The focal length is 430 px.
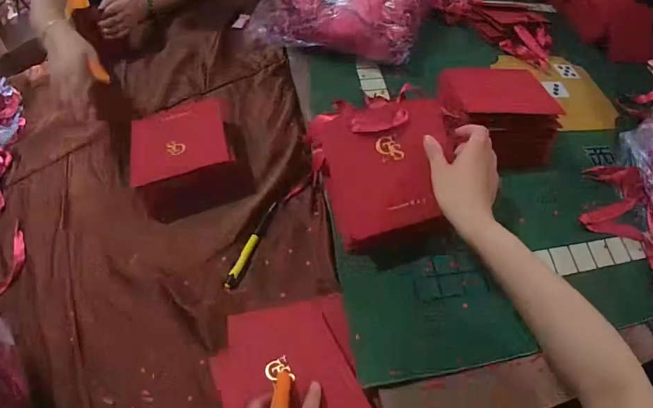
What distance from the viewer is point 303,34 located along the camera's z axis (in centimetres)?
72.4

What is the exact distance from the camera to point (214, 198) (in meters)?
0.58

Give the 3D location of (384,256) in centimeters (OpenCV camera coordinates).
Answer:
(6.7, 6.1, 49.2)

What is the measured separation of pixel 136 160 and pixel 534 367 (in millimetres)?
574

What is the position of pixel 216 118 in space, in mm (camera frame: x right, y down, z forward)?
(-162, -127, 613)

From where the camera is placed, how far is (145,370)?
0.45m

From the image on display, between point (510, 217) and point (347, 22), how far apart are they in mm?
412

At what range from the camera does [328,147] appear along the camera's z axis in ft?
1.68

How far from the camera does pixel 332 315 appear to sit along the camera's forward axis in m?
0.46

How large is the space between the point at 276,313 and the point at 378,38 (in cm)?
46.8

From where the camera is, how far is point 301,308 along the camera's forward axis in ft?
1.57

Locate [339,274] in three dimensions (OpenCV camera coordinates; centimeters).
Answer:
(1.4, 8.2, 49.5)

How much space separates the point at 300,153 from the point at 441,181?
24.2cm

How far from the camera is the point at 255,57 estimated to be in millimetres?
767

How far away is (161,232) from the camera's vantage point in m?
0.56

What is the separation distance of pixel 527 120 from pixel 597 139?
0.15m

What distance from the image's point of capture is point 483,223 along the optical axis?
1.352ft

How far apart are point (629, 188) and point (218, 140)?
23.39 inches
